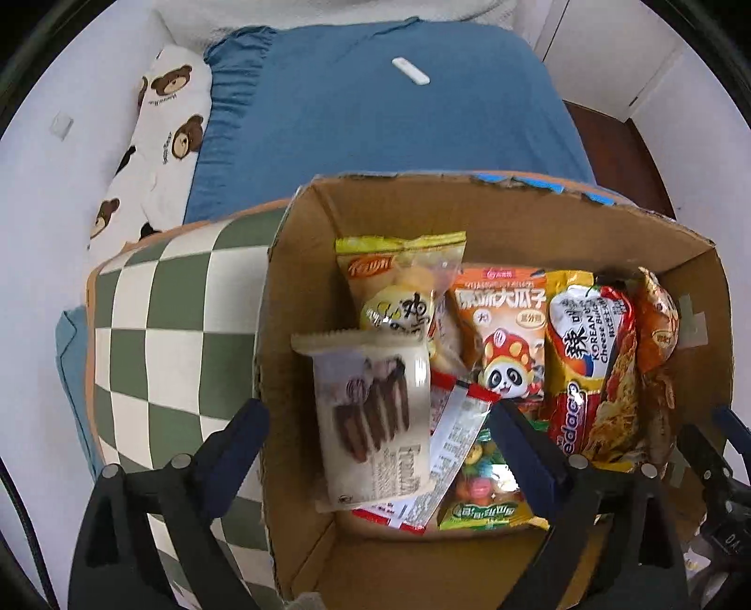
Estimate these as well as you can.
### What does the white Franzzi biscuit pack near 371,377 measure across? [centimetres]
6.3 cm

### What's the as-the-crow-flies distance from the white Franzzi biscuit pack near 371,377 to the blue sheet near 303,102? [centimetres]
83.3 cm

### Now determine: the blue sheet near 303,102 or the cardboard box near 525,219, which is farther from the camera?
The blue sheet

